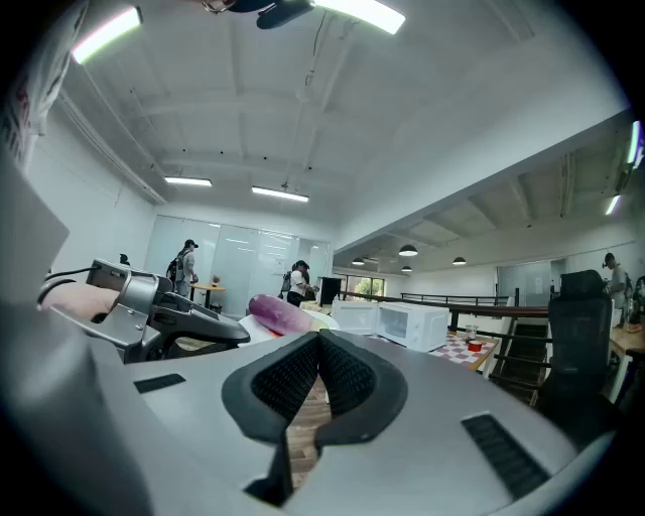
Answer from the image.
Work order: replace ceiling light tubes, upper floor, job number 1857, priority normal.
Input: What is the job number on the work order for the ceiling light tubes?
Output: 1857
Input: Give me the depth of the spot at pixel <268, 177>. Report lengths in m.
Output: 3.6
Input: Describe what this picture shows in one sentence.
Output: A wide-angle view past a gripper with black jaws shows a bright white room with a white microwave, a purple object, an office chair and a few people in the background.
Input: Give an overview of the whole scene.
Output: The camera looks past a grey gripper with black textured jaws into a large white room with bright ceiling lights. A white microwave and a rounded purple object are beyond the gripper, with a checkered surface next to the microwave and a dark office chair to the right. A few people stand further back, some near glass panels, and there is a staircase with railings.
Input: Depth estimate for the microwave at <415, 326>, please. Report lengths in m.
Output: 0.7
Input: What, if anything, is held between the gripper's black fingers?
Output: Nothing
